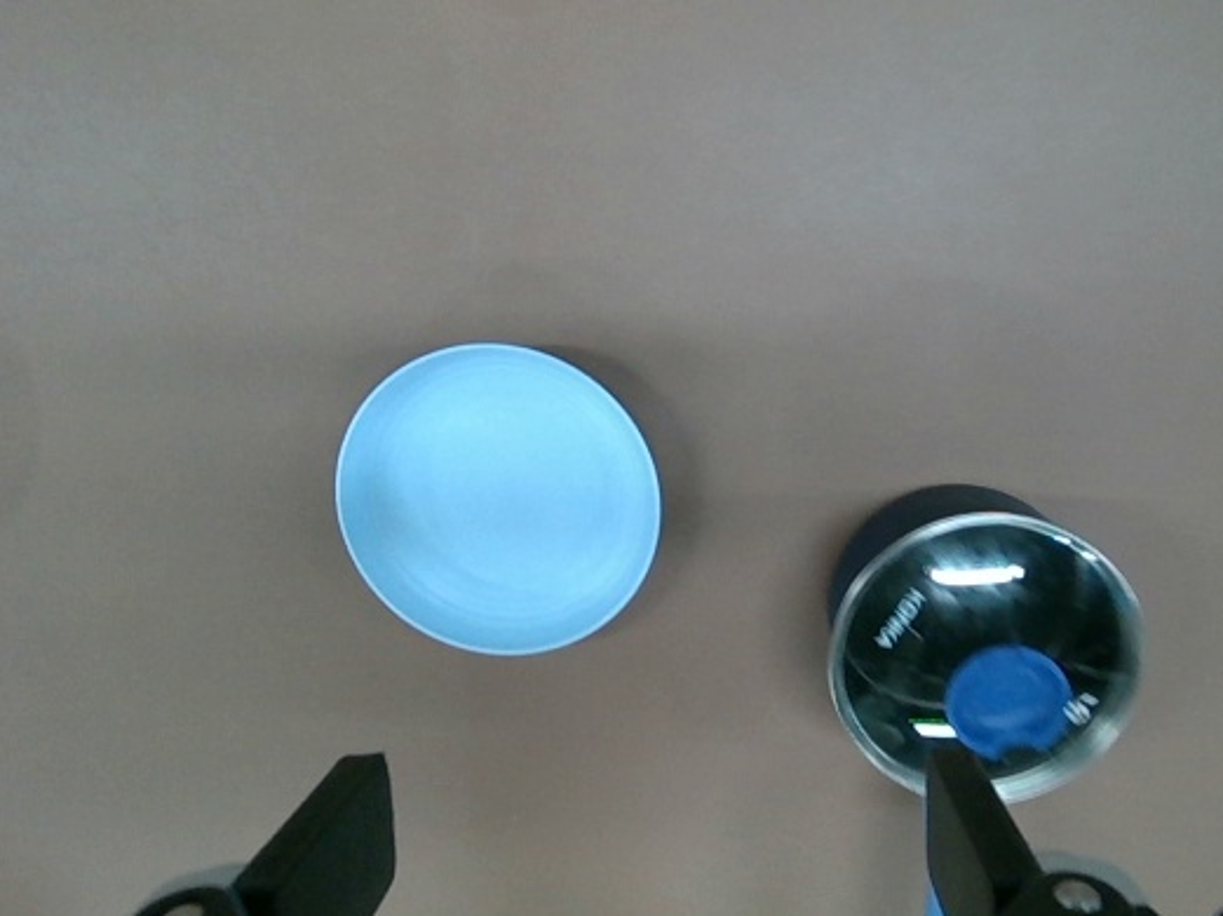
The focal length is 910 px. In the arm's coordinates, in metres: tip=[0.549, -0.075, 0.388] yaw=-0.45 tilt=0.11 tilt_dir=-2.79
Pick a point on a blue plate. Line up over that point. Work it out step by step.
Blue plate: at (496, 477)
Spot straight below the gripper: (744, 406)
Error right in the image ≈ -0.158 m
Error up in the image ≈ -0.046 m
Image right, in the arm's axes = (cos(yaw), sin(yaw)) = (cos(-0.45), sin(-0.45)) = (0.900, -0.435)
Image up, in the arm's axes = (-sin(yaw), cos(yaw)) = (0.435, 0.900)
Move = error right × image right + error up × image up = -0.158 × (0.900, -0.435) + (-0.046) × (0.435, 0.900) = (-0.162, 0.027) m
Goal = tip + move = (0.549, -0.075) + (-0.162, 0.027) = (0.387, -0.048) m
Length of the move = √((-0.162)² + 0.027²) = 0.164 m
Lined up to begin with (within 0.02 m)? 0.164 ≥ 0.02, so no
